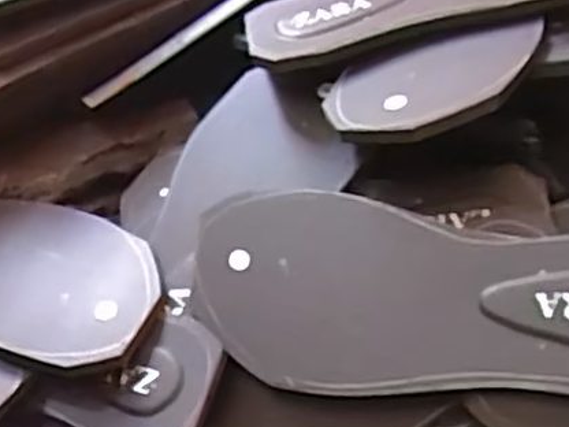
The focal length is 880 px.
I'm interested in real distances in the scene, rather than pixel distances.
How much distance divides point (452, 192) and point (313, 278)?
95 millimetres

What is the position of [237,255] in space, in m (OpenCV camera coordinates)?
(-0.025, 0.022, 0.465)

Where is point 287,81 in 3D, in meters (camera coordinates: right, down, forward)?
(0.002, -0.076, 0.513)

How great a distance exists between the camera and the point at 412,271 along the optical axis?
0.435m

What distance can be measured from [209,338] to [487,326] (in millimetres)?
140

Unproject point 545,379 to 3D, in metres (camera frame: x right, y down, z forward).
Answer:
(0.118, 0.075, 0.397)

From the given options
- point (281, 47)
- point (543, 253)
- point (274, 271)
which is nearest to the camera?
point (543, 253)

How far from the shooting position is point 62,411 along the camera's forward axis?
44.7 centimetres

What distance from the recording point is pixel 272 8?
0.557 metres

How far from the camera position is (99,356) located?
44.0 centimetres

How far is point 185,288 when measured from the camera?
48.2 cm

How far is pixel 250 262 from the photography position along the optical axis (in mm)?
464

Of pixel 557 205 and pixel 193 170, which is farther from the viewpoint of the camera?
pixel 193 170

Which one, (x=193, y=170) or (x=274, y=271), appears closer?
(x=274, y=271)

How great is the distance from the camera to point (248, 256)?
18.29 inches

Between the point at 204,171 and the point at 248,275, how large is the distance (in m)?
0.097

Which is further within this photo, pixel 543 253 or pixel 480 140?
pixel 480 140

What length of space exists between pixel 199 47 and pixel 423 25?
14.3 cm

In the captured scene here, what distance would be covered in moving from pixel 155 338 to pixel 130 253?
2.34 inches

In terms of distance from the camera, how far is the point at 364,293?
1.447 feet

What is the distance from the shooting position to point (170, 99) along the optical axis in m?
0.572

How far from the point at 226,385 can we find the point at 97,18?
0.254m

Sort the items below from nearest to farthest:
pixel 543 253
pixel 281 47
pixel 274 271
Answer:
pixel 543 253
pixel 274 271
pixel 281 47
